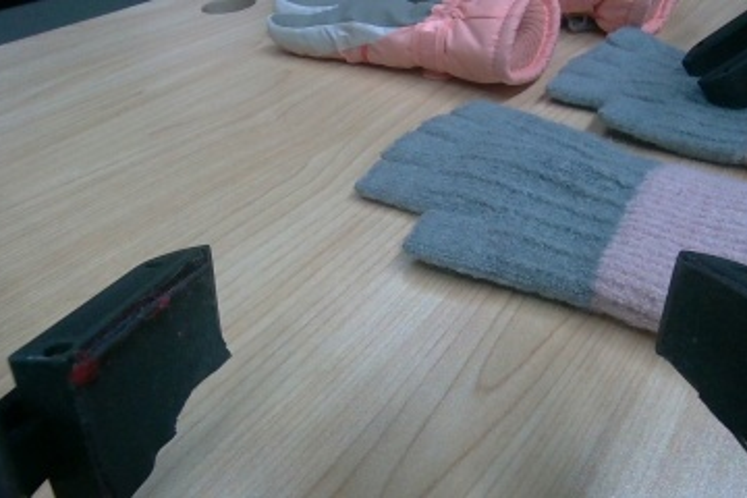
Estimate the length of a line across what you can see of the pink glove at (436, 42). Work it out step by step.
Actual size ≈ 18.2 cm
Endpoints: (277, 42), (555, 42)
Size in pixels = 555 - 277 = 278 px
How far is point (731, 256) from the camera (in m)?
0.14
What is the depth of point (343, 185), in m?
0.21
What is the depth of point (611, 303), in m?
0.14
